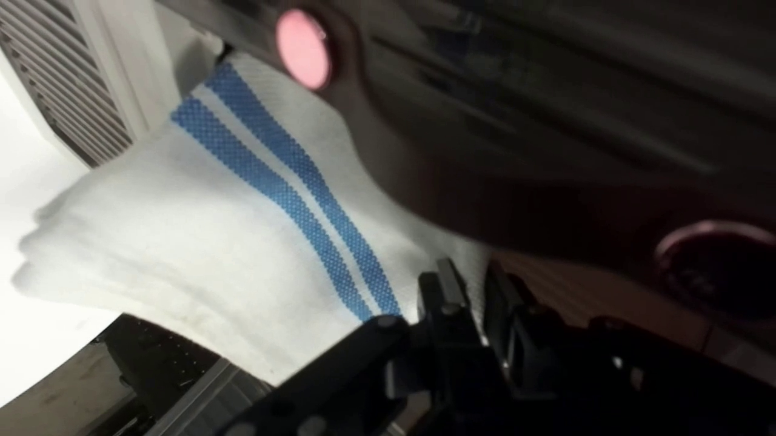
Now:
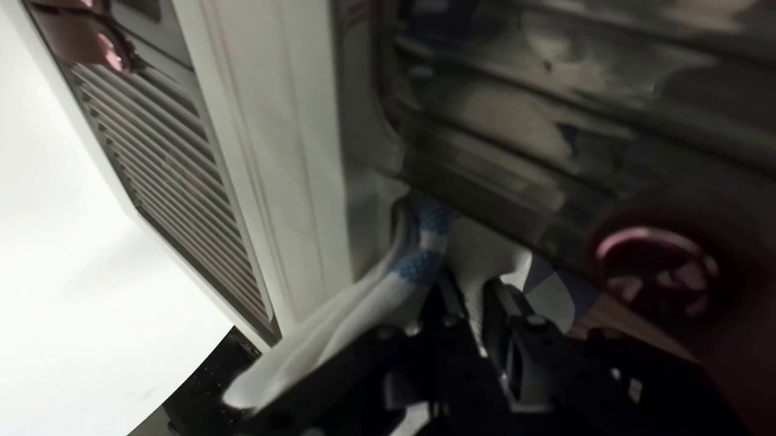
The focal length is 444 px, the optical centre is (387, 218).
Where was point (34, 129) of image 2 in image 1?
out of view
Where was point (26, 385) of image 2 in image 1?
out of view
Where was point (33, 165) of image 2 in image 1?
out of view
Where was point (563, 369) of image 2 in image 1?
on the gripper
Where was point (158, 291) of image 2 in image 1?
hidden
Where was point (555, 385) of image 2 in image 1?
on the gripper
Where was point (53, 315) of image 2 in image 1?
out of view
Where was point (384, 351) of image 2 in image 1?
on the gripper
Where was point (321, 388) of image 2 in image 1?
on the gripper
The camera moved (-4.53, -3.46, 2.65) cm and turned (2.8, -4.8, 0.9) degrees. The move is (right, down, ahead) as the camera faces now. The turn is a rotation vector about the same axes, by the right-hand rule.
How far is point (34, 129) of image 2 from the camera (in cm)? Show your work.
Match in image 1: out of view, so can't triangulate
Estimated depth ≈ 33.9 cm
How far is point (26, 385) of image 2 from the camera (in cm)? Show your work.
Match in image 1: out of view, so can't triangulate
Estimated depth ≈ 44.6 cm
